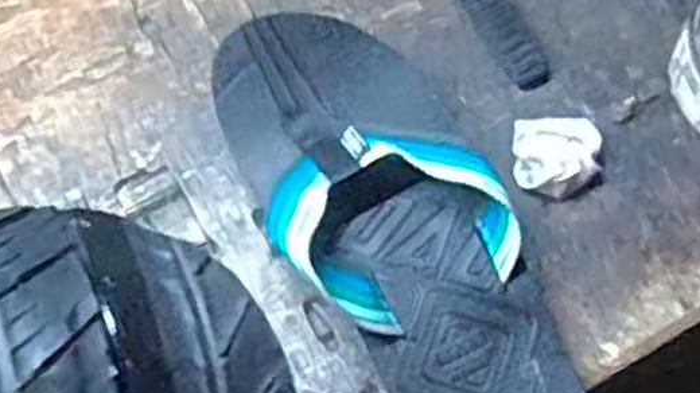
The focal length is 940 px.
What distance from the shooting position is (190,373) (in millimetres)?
304

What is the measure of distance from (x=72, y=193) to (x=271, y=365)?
24.4cm

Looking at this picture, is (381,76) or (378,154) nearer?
(378,154)

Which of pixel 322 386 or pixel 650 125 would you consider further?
pixel 650 125

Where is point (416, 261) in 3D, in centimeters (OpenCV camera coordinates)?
(3.3, 3.2, 45.8)

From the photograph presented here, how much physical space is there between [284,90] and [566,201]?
0.16m

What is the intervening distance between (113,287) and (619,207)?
0.29m

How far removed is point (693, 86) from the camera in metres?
0.50

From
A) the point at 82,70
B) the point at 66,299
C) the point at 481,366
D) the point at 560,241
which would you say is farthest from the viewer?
the point at 82,70

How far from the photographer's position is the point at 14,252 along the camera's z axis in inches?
11.99

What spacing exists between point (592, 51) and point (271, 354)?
30.9 cm

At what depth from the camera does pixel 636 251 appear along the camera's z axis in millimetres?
489

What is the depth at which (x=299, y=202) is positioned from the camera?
1.467ft

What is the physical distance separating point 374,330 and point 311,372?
49 mm

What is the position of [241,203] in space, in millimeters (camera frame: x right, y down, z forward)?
(-58, 4, 511)

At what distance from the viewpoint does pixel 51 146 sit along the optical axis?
533mm

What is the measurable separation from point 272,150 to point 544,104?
156mm

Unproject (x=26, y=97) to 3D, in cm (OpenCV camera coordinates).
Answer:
(-18.3, -5.6, 54.6)

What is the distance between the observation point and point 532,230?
499 millimetres

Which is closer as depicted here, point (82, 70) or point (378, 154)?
point (378, 154)

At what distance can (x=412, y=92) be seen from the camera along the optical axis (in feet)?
1.70

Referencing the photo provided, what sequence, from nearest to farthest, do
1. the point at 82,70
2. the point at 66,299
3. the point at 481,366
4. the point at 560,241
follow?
the point at 66,299
the point at 481,366
the point at 560,241
the point at 82,70

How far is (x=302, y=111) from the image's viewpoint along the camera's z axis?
503mm
